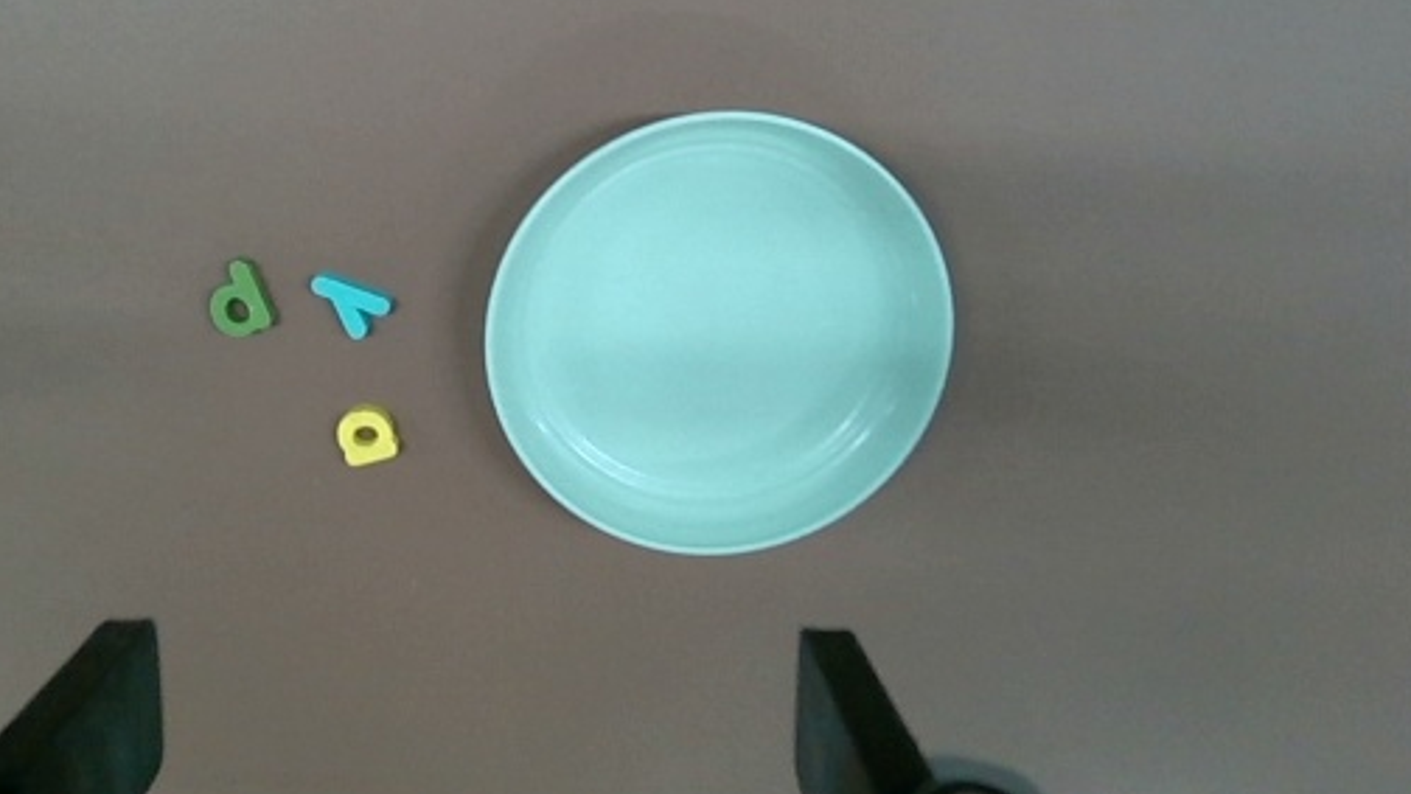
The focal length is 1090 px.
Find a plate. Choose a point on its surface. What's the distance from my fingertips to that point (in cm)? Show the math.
Where the fingertips would meet: at (488, 652), depth ≈ 16.4 cm
Plate: at (716, 324), depth ≈ 47.9 cm
Ahead = object depth - fingertip depth = 47.9 - 16.4 = 31.5 cm
Right of the fingertips ≈ 8.0 cm
Down from the fingertips ≈ -3.0 cm
Distance = sqrt(ahead^2 + right^2 + down^2) = sqrt(31.5^2 + 8.0^2 + (-3.0)^2) = 32.6 cm
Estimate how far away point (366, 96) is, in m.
0.457
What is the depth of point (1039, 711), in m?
0.538
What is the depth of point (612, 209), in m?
0.464
